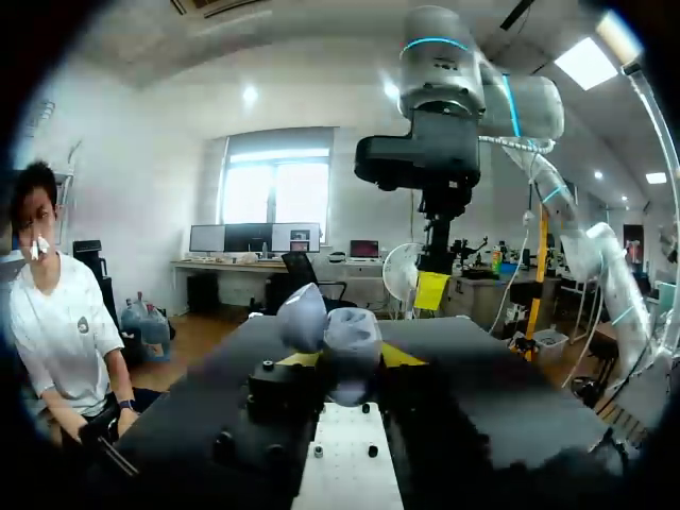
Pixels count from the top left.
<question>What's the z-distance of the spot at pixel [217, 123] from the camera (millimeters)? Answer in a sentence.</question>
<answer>Looking through the camera, the spot at pixel [217, 123] is about 2175mm away.</answer>
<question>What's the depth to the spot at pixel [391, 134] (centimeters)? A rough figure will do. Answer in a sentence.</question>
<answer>Looking through the camera, the spot at pixel [391, 134] is about 281cm away.</answer>
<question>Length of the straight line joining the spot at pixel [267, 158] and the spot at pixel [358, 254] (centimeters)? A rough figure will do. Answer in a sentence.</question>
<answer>Measured in 3D, the distance from the spot at pixel [267, 158] to the spot at pixel [358, 254] is 187cm.</answer>
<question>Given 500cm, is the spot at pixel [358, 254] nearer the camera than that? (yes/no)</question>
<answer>yes</answer>
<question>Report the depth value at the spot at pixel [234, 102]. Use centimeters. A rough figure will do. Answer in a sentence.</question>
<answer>From where the picture was taken, the spot at pixel [234, 102] is about 184cm away.</answer>
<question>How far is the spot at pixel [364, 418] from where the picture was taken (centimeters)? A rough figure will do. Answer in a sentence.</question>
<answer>The distance between the lens and the spot at pixel [364, 418] is 24cm.</answer>
